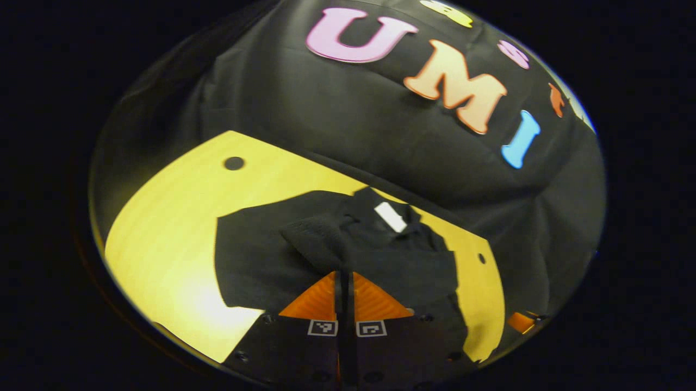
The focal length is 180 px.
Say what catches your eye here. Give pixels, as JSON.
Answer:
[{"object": "bunched cuff", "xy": [315, 236]}]

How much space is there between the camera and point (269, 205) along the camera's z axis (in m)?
0.270

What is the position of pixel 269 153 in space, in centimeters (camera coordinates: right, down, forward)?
(-19.5, -12.5, 38.7)

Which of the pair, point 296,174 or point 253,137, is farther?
point 253,137

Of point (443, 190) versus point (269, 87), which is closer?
point (269, 87)

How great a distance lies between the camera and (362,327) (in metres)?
0.062

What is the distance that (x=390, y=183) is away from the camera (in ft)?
1.988

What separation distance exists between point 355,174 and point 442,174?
31.3cm

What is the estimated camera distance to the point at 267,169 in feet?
1.132

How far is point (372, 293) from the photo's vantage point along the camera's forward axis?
0.102 metres

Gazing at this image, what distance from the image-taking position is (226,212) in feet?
0.731

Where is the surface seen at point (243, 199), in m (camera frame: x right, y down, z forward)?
(-0.179, 0.003, 0.258)

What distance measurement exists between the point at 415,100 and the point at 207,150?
573 millimetres

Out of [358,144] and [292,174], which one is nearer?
[292,174]

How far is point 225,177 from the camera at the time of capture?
275mm

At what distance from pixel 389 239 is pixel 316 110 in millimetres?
449

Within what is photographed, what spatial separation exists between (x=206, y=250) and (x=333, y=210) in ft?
0.749

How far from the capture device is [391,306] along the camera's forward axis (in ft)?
0.276
